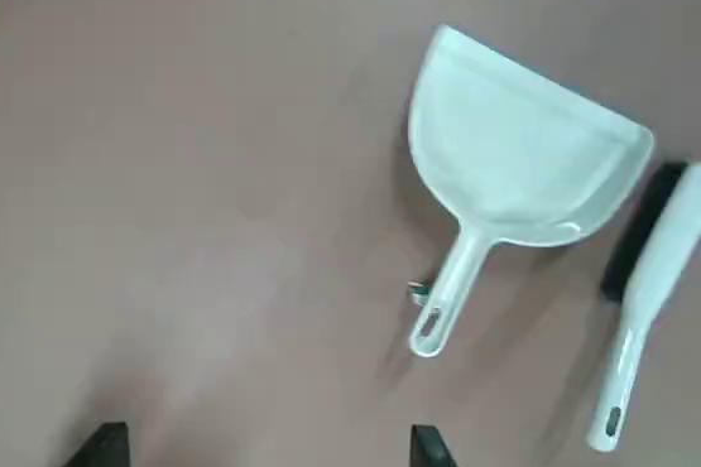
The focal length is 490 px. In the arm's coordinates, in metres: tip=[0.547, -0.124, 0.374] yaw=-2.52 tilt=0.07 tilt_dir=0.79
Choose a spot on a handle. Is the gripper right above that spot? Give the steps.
Handle: at (466, 258)
Where the gripper would land: (322, 273)
Error right in the image ≈ 0.138 m
Error up in the image ≈ 0.022 m
Image right, in the arm's axes = (cos(yaw), sin(yaw)) = (cos(-2.52), sin(-2.52)) = (-0.813, -0.582)
Image up, in the arm's axes = (-sin(yaw), cos(yaw)) = (0.582, -0.813)
Move = error right × image right + error up × image up = 0.138 × (-0.813, -0.582) + 0.022 × (0.582, -0.813) = (-0.099, -0.098) m
New position = tip + move = (0.547, -0.124) + (-0.099, -0.098) = (0.448, -0.222) m
Distance to move = √((-0.099)² + (-0.098)²) = 0.139 m
Lined up (within 0.02 m)? 0.139 ≥ 0.02, so no
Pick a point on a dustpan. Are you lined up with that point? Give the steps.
Dustpan: at (531, 163)
Where the gripper would land: (322, 273)
Error right in the image ≈ 0.209 m
Error up in the image ≈ 0.112 m
Image right, in the arm's axes = (cos(yaw), sin(yaw)) = (cos(-2.52), sin(-2.52)) = (-0.813, -0.582)
Image up, in the arm's axes = (-sin(yaw), cos(yaw)) = (0.582, -0.813)
Move = error right × image right + error up × image up = 0.209 × (-0.813, -0.582) + 0.112 × (0.582, -0.813) = (-0.105, -0.213) m
New position = tip + move = (0.547, -0.124) + (-0.105, -0.213) = (0.442, -0.337) m
Distance to move = √((-0.105)² + (-0.213)²) = 0.237 m
Lined up (within 0.02 m)? 0.237 ≥ 0.02, so no
